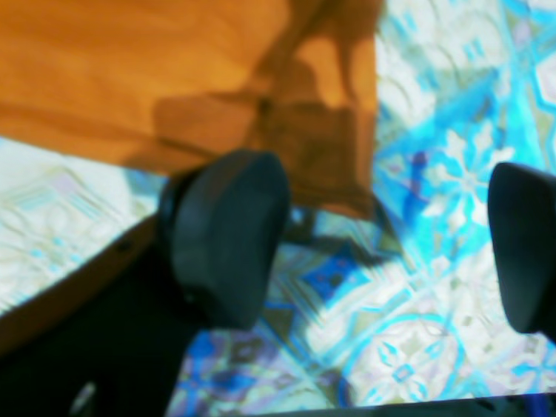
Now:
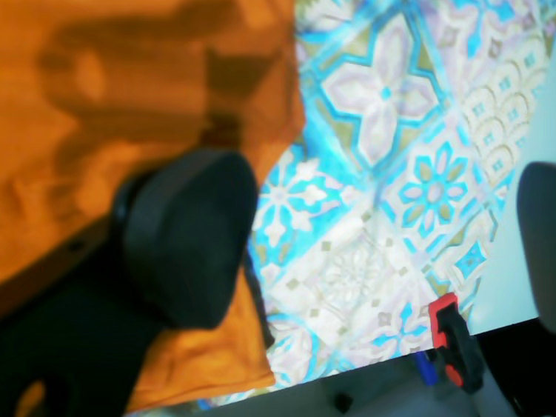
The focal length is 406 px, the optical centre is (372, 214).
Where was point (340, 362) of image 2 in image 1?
[478, 385]
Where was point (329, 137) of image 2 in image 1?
[529, 127]
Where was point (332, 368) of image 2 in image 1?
[468, 390]
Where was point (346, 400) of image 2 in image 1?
out of view
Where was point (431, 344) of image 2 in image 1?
out of view
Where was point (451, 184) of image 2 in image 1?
out of view
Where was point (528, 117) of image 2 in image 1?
out of view
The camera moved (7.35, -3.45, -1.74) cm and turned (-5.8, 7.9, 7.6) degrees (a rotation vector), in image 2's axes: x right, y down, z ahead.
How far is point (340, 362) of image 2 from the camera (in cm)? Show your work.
In image 1: (478, 385)
Lens distortion: small
With the camera's turn undone = (478, 385) rotated by (5.8, -7.9, -7.6) degrees = (435, 324)
Parallax in x = 435 - 340 = 95 px
Pixels from centre = 435 - 372 = 63 px
Depth = (focal length × move right - pixels from centre × move ahead) / parallax = (406 × 7.35 - 63 × (-1.74)) / 95 = (2984.1 - (-109.62)) / 95 = 3093.72 / 95 = 32.6 cm
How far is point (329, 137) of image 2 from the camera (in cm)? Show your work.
In image 1: (529, 127)
Lens distortion: small
With the camera's turn undone = (529, 127) rotated by (5.8, -7.9, -7.6) degrees = (456, 71)
Parallax in x = 456 - 329 = 127 px
Pixels from centre = 456 - 372 = 84 px
Depth = (focal length × move right - pixels from centre × move ahead) / parallax = (406 × 7.35 - 84 × (-1.74)) / 127 = (2984.1 - (-146.16)) / 127 = 3130.26 / 127 = 24.6 cm
